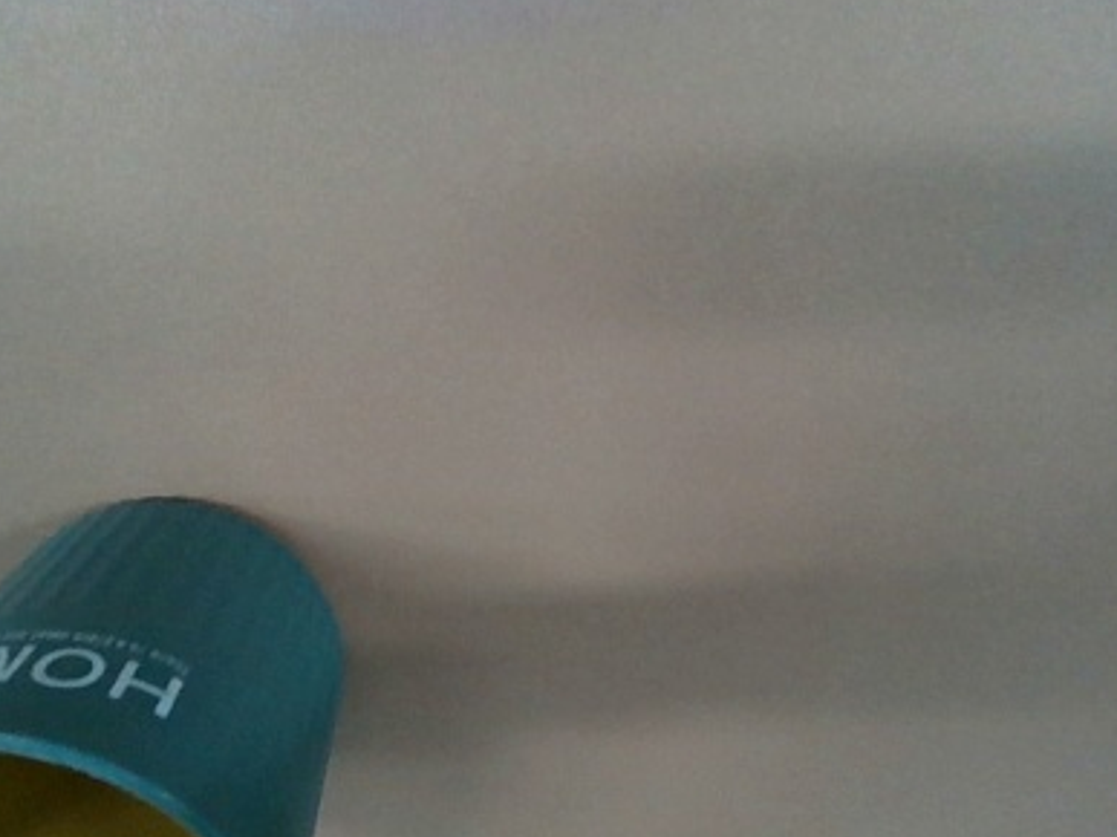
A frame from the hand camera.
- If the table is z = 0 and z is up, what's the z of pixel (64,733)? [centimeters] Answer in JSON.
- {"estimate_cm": 8.9}
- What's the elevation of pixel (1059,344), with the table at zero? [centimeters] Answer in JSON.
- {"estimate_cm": 0.0}
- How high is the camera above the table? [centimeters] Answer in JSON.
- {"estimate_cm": 22.2}
